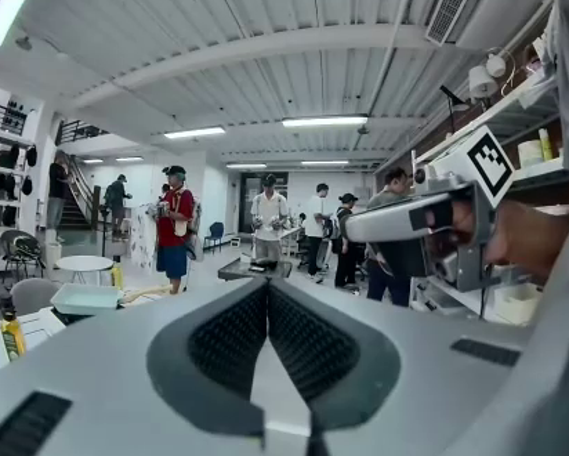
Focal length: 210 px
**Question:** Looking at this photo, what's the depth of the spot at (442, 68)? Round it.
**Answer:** 69 inches

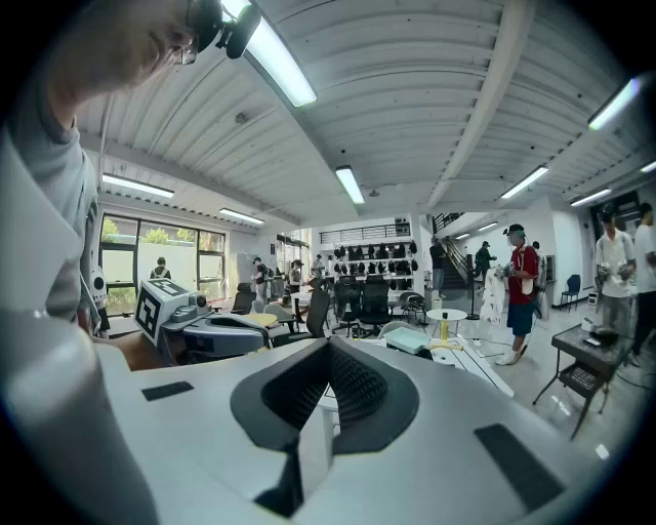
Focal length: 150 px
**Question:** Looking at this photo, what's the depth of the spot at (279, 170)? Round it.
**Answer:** 89 inches

